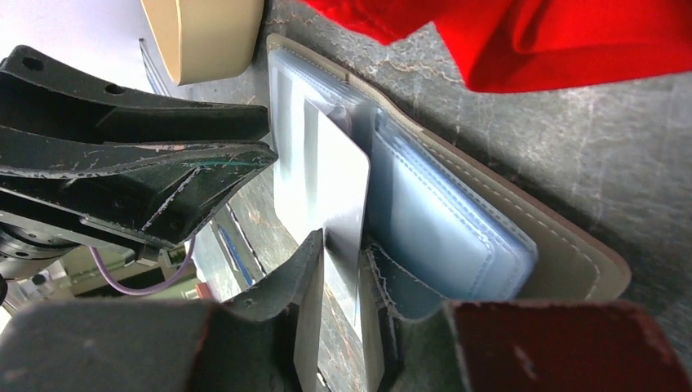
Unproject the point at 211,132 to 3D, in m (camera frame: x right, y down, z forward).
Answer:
(-0.071, -0.034, 0.188)

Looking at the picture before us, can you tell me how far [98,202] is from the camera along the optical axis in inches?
6.64

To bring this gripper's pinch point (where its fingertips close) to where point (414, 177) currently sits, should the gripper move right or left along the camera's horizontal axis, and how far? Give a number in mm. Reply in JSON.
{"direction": "right", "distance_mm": 22}

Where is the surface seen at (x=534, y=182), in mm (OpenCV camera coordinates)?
(45, -3, 83)

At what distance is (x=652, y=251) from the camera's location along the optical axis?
0.219 ft

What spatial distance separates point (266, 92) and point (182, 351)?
193 millimetres

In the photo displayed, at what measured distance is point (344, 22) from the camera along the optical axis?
0.057 meters

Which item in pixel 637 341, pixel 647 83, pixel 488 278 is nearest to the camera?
pixel 637 341

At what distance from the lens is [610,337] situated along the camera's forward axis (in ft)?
0.103

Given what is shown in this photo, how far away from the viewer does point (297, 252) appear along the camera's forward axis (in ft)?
0.374

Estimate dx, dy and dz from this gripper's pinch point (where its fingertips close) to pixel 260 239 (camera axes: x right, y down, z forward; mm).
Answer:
(-72, 20, 160)

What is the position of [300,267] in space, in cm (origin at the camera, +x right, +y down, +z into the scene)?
(-1.2, 2.0, 9.9)

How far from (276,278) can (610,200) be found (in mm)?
77

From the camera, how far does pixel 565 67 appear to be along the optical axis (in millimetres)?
65

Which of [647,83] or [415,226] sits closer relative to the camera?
[647,83]

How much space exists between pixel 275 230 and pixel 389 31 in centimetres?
22.2

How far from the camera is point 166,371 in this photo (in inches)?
1.18

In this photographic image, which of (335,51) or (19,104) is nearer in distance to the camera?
(335,51)

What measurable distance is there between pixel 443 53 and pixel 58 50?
30.59 inches

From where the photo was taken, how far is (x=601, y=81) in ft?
0.206

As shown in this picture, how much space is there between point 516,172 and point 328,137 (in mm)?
63

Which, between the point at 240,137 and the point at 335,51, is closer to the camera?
the point at 335,51

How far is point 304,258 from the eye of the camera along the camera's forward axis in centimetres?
10.8

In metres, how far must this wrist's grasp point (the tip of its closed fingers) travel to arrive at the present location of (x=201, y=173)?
0.078

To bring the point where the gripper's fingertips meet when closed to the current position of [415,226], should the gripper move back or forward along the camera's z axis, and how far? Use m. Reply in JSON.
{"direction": "back", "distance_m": 0.045}

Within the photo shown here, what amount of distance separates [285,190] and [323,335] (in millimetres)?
113

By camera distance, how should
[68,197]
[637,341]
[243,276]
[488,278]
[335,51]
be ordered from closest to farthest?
[637,341]
[488,278]
[335,51]
[68,197]
[243,276]
